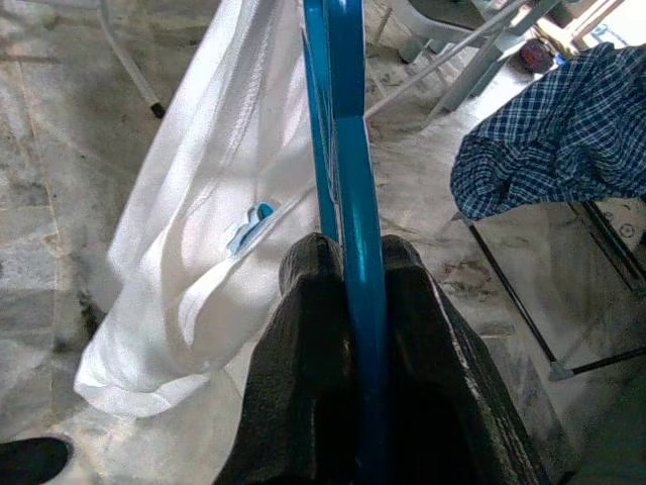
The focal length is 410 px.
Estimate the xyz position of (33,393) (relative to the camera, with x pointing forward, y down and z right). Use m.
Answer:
(0.647, 0.241, -0.457)

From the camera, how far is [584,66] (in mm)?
531

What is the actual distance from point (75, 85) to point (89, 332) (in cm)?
54.9

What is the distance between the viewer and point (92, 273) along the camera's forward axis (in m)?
0.757

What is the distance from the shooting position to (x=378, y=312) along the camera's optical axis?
65 mm

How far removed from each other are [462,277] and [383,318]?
115.0 centimetres

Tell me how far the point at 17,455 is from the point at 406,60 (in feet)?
4.812

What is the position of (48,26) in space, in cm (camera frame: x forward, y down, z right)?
(91.7, -48.2, -61.5)

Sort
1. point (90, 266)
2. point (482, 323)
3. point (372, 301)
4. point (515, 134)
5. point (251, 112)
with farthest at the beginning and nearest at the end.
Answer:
1. point (482, 323)
2. point (90, 266)
3. point (515, 134)
4. point (251, 112)
5. point (372, 301)

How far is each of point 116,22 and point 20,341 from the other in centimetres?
76.1

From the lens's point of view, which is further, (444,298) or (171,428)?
(171,428)

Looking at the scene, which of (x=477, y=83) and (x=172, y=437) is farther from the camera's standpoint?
(x=477, y=83)

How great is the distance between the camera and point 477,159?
66.8 centimetres

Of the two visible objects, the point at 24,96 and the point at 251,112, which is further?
the point at 24,96

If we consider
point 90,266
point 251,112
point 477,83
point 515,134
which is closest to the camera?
point 251,112

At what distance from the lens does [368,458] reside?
6.2cm

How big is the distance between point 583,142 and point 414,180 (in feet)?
2.097

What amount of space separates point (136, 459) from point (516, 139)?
0.780 m

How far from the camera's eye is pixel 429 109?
1.397 metres

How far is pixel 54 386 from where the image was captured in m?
0.662

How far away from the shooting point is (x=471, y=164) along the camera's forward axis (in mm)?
683

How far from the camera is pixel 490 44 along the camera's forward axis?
3.550 feet

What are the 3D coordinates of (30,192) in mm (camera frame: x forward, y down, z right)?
(773, -92, -554)
